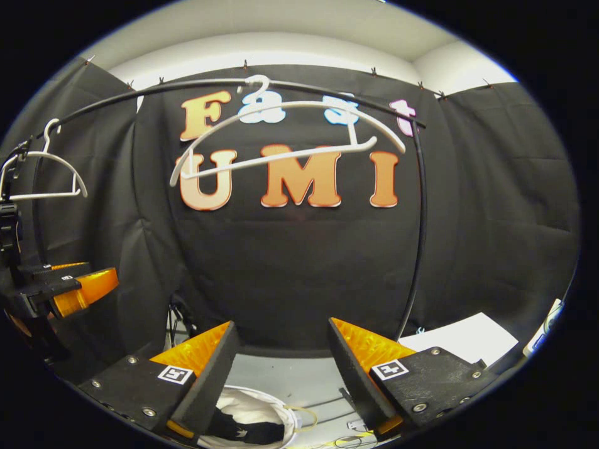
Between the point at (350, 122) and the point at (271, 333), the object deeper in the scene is the point at (271, 333).
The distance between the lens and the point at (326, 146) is 944 mm.
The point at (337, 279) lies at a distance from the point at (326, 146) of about 773 mm.
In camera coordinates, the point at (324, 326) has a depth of 1024 mm.
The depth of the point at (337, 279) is 985 mm.
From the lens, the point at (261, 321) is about 1013 mm away.
